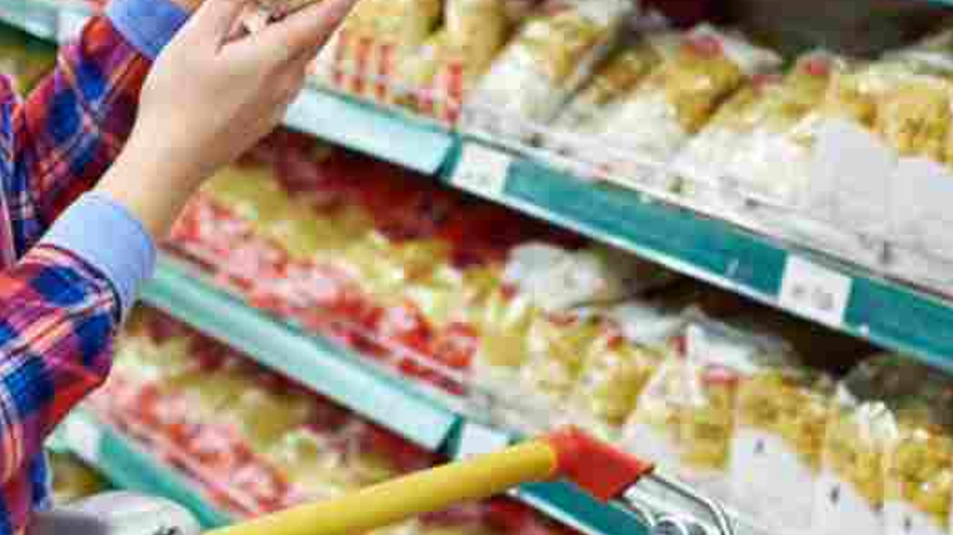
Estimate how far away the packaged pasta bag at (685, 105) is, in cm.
264.1
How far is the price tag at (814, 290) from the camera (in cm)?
222.3
